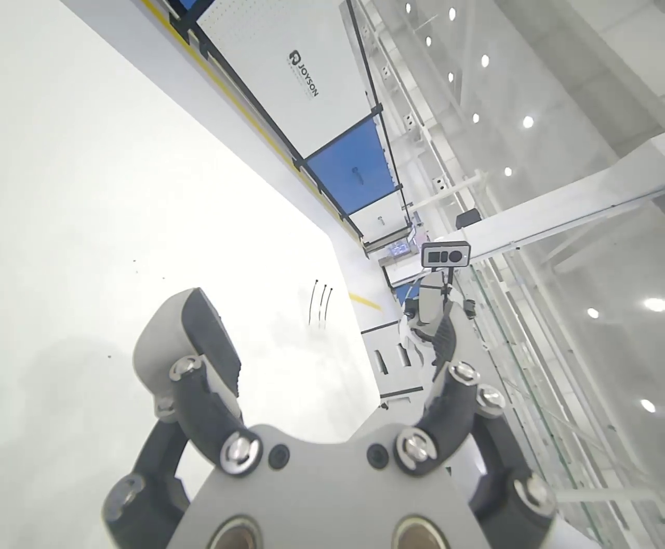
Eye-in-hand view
Find the distance between point (547, 85) and the camera. Measure in m. Leave out the unit.
Answer:
2.415
How far does point (384, 34) lie from the point of view of this shot (m)? Leave out the unit.
Answer:
4.372
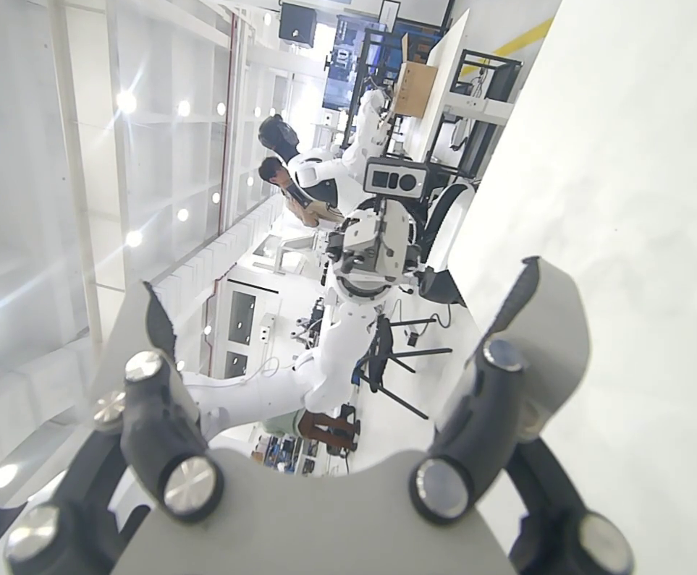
Find the distance between point (441, 326) and the camera. Measure in m. Leave out the unit.
Answer:
2.678
How far does point (424, 5) lie from the point of view of this shot (m)? Leave out the unit.
Answer:
4.234
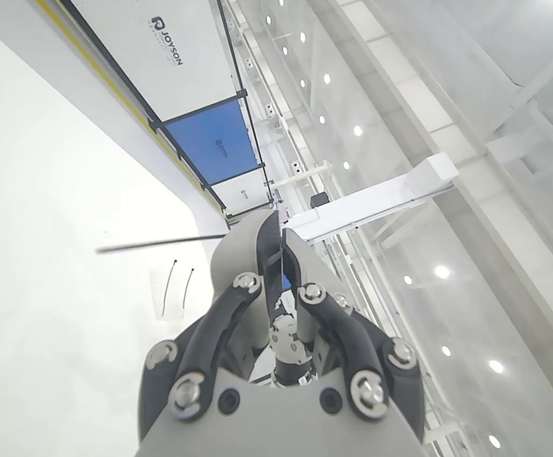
Find the distance between point (202, 82) and the camera. Measure in m. Leave out the unit.
Answer:
2.047
How far does point (403, 266) lie from the point of view of this shot (m)? Leave out the unit.
Answer:
4.129
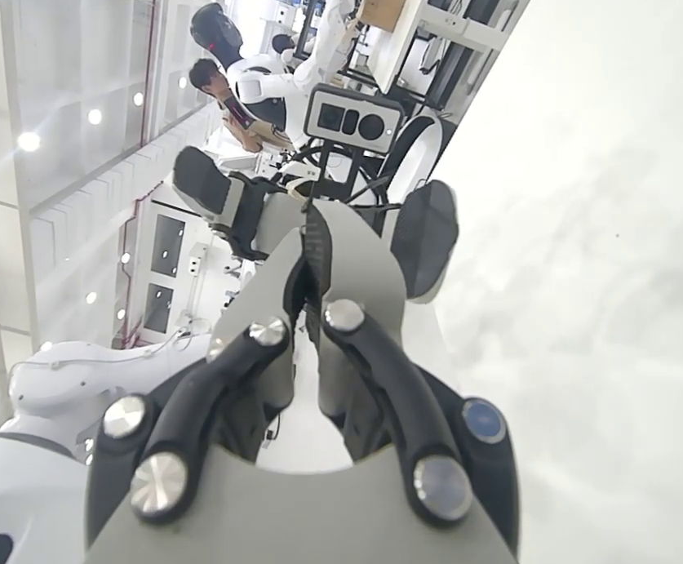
Find the distance between point (73, 193) and the camera. Measure in m. Leave out the unit.
Answer:
4.190
How far does point (209, 295) lie from the point of view of this shot (m)? Leave out the unit.
Answer:
5.669
